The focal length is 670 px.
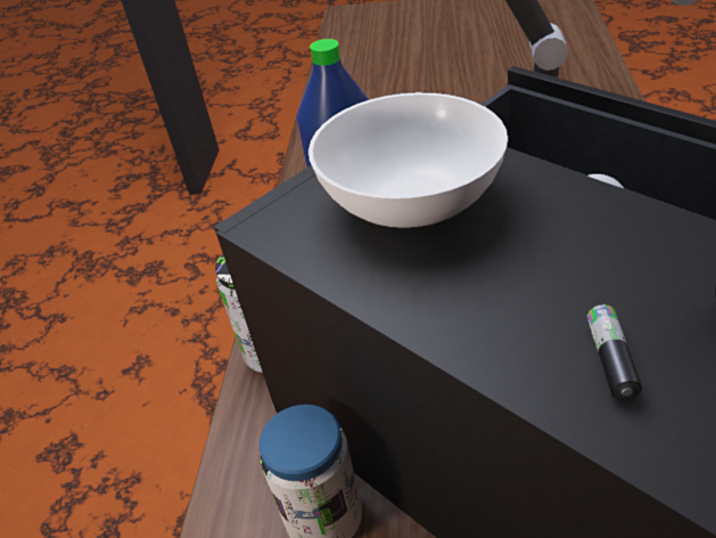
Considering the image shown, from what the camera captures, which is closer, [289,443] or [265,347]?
[289,443]

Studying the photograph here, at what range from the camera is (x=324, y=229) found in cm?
57.1

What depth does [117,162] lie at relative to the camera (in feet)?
8.756

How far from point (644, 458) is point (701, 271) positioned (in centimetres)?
17.2

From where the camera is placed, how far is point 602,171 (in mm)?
763

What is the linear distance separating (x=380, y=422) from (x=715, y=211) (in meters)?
0.421

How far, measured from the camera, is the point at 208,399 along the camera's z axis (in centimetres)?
171.6

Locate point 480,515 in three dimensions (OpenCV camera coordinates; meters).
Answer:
(0.097, 0.194, 0.525)

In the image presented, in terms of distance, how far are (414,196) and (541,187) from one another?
0.149 metres

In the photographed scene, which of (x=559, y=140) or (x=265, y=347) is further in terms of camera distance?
(x=559, y=140)

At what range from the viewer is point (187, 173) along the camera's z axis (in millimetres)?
2370

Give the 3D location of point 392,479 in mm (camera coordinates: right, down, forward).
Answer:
(31, 193, 616)

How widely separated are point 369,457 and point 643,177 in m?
0.423

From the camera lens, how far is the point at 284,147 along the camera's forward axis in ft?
8.549

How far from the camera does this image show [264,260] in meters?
0.550

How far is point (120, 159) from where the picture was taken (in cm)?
268.7
